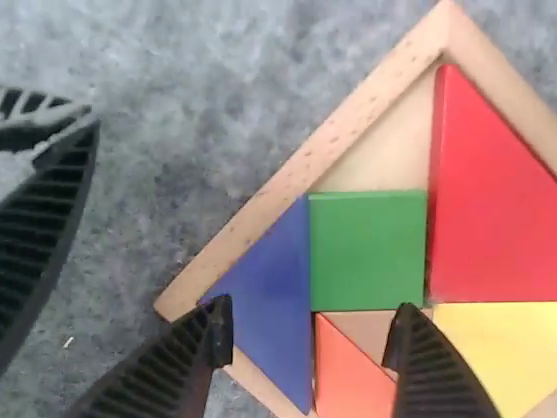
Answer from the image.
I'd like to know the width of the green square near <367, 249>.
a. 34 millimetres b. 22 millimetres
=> a. 34 millimetres
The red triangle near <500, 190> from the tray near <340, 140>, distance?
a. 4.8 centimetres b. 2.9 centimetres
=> a. 4.8 centimetres
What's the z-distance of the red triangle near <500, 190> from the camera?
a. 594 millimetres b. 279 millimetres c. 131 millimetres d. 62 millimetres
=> c. 131 millimetres
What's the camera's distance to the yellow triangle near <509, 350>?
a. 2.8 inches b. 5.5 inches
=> b. 5.5 inches
